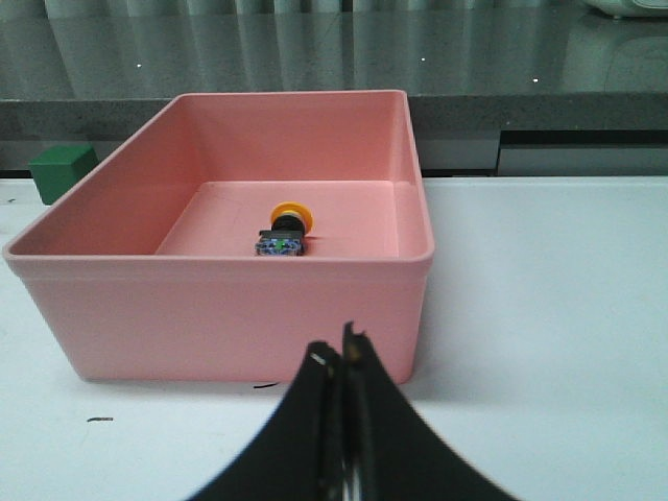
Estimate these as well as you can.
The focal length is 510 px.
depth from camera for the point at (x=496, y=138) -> Approximately 0.56 meters.
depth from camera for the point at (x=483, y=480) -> Approximately 0.06 meters.
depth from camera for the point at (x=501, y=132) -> Approximately 0.56 meters.
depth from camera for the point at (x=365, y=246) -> Approximately 0.46 meters.
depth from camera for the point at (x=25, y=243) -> Approximately 0.30 meters.
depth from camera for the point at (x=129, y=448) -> Approximately 0.29 meters.
